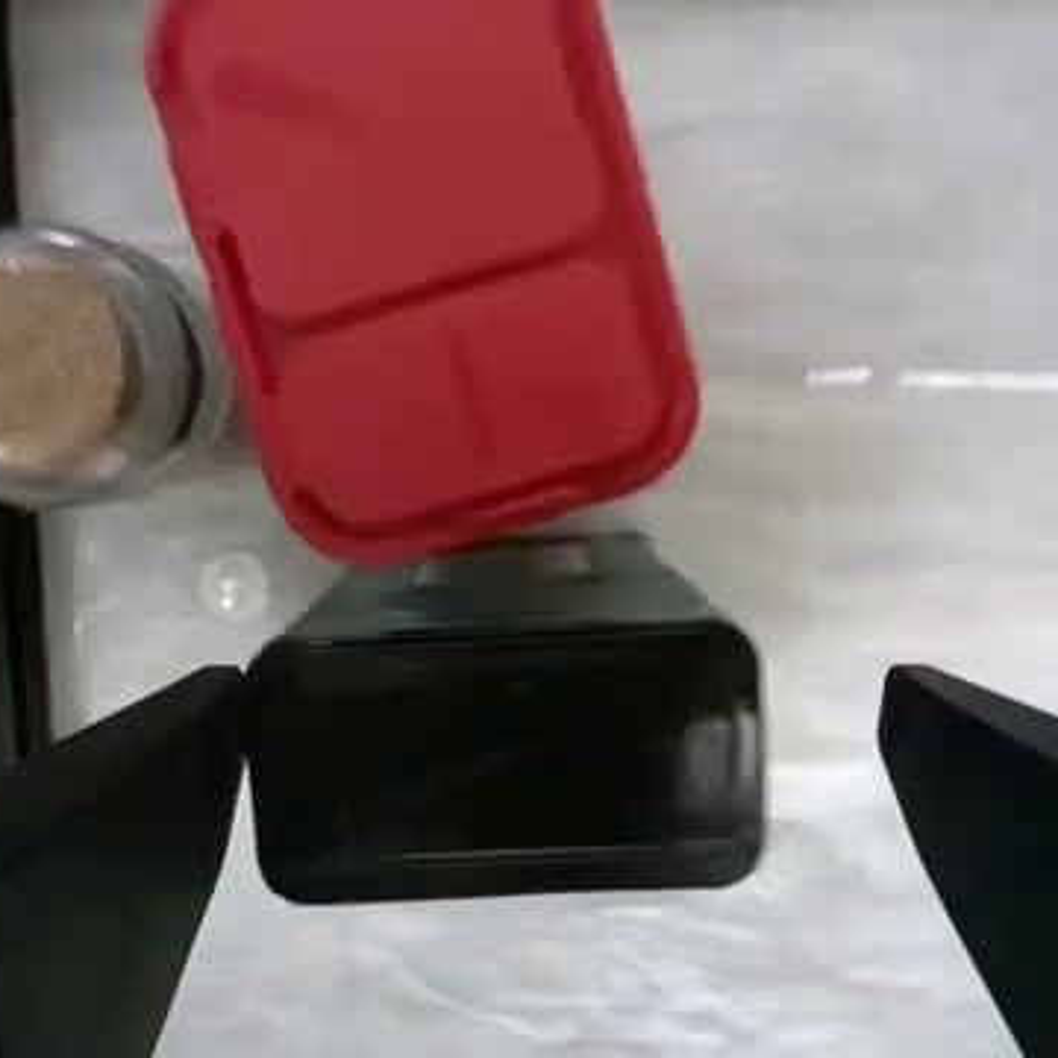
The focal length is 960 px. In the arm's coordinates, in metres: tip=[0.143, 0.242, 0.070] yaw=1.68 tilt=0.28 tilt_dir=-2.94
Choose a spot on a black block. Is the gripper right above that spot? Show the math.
Black block: pixel (504, 747)
Where the gripper would land: (570, 703)
Gap right in the picture ≈ -0.008 m
Gap up in the picture ≈ -0.003 m
Picture right, in the arm's axes = (cos(yaw), sin(yaw)) = (cos(1.68), sin(1.68)) = (-0.109, 0.994)
Picture up, in the arm's axes = (-sin(yaw), cos(yaw)) = (-0.994, -0.109)
Move = gap right × picture right + gap up × picture up = -0.008 × (-0.109, 0.994) + (-0.003) × (-0.994, -0.109) = (0.004, -0.008) m
Goal = tip + move = (0.143, 0.242) + (0.004, -0.008) = (0.147, 0.234) m
Length of the move = √(0.004² + (-0.008)²) = 0.009 m
Lined up (within 0.02 m)? 0.009 < 0.02, so yes
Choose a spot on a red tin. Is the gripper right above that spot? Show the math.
Red tin: pixel (418, 268)
Where the gripper would land: (570, 703)
Gap right in the picture ≈ -0.017 m
Gap up in the picture ≈ 0.048 m
Picture right, in the arm's axes = (cos(yaw), sin(yaw)) = (cos(1.68), sin(1.68)) = (-0.109, 0.994)
Picture up, in the arm's axes = (-sin(yaw), cos(yaw)) = (-0.994, -0.109)
Move = gap right × picture right + gap up × picture up = -0.017 × (-0.109, 0.994) + 0.048 × (-0.994, -0.109) = (-0.046, -0.022) m
Goal = tip + move = (0.143, 0.242) + (-0.046, -0.022) = (0.097, 0.220) m
Length of the move = √((-0.046)² + (-0.022)²) = 0.051 m
Lined up (within 0.02 m)? 0.051 ≥ 0.02, so no
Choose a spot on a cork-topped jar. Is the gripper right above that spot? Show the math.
Cork-topped jar: pixel (36, 362)
Where the gripper would land: (570, 703)
Gap right in the picture ≈ -0.071 m
Gap up in the picture ≈ 0.041 m
Picture right, in the arm's axes = (cos(yaw), sin(yaw)) = (cos(1.68), sin(1.68)) = (-0.109, 0.994)
Picture up, in the arm's axes = (-sin(yaw), cos(yaw)) = (-0.994, -0.109)
Move = gap right × picture right + gap up × picture up = -0.071 × (-0.109, 0.994) + 0.041 × (-0.994, -0.109) = (-0.033, -0.075) m
Goal = tip + move = (0.143, 0.242) + (-0.033, -0.075) = (0.110, 0.167) m
Length of the move = √((-0.033)² + (-0.075)²) = 0.082 m
Lined up (within 0.02 m)? 0.082 ≥ 0.02, so no
